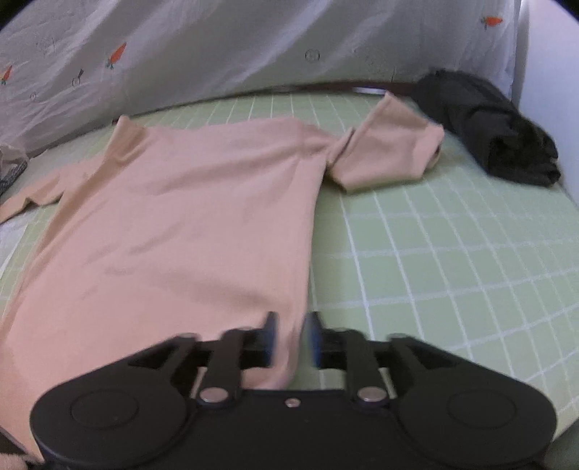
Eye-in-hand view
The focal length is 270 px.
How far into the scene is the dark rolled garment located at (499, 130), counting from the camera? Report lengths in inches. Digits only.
11
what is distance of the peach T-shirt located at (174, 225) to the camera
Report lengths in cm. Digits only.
21
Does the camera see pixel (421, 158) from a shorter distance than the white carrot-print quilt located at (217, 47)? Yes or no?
yes
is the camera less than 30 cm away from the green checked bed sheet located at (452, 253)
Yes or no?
yes
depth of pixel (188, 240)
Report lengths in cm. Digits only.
20
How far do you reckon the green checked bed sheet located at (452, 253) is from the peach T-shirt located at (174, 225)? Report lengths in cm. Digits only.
25
